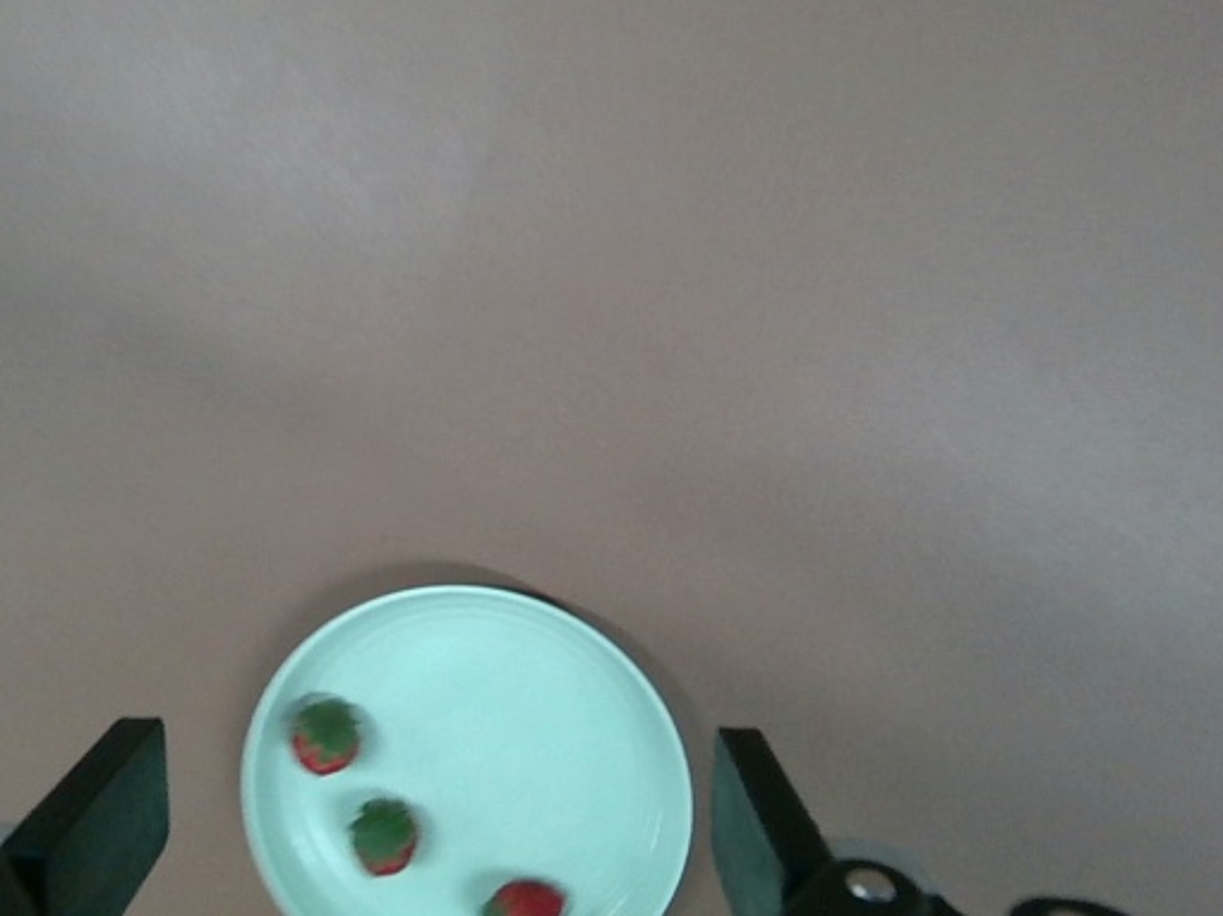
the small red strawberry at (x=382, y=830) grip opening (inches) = 1.1
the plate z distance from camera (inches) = 16.7
